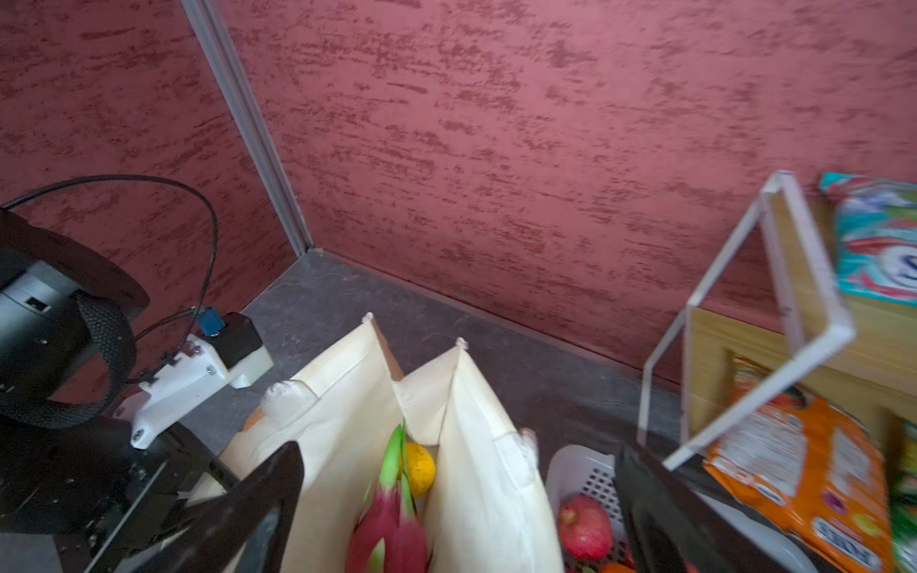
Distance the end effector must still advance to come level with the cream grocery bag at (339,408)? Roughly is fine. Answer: ~17 cm
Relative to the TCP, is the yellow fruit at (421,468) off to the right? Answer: nope
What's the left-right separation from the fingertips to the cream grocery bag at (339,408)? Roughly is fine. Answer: left 11 cm
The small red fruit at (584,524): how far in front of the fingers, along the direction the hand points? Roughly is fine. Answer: ~15 cm
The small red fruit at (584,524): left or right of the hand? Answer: right
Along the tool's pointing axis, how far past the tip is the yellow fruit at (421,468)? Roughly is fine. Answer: ~20 cm
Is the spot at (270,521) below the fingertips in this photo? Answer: yep
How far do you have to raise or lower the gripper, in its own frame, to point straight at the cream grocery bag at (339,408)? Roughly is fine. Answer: down 16 cm
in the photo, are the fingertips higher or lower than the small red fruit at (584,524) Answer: higher
